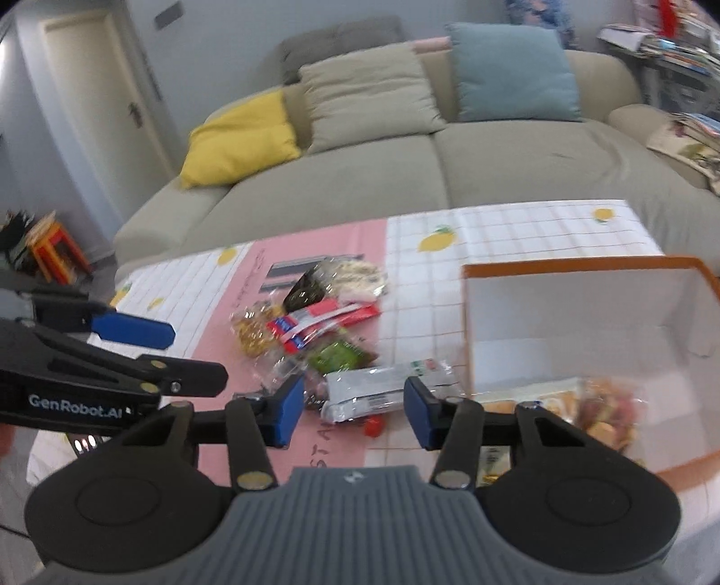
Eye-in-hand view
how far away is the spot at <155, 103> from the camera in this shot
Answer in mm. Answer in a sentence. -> The camera sees the spot at <155, 103> at a depth of 2122 millimetres.
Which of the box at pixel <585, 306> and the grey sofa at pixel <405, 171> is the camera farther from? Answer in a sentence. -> From the camera's viewpoint, the farther of the box at pixel <585, 306> and the grey sofa at pixel <405, 171> is the grey sofa.
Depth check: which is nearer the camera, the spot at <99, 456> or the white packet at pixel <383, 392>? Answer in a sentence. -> Between the spot at <99, 456> and the white packet at pixel <383, 392>, the one closer to the camera is the spot at <99, 456>.
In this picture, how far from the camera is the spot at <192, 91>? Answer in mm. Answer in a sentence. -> The depth of the spot at <192, 91> is 1240 millimetres.
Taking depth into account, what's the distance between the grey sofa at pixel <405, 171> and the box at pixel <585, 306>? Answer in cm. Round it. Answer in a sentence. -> Measured point to point, the grey sofa at pixel <405, 171> and the box at pixel <585, 306> are 57 centimetres apart.
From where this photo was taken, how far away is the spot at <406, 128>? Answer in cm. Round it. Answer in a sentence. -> The z-distance from the camera to the spot at <406, 128> is 92 centimetres.
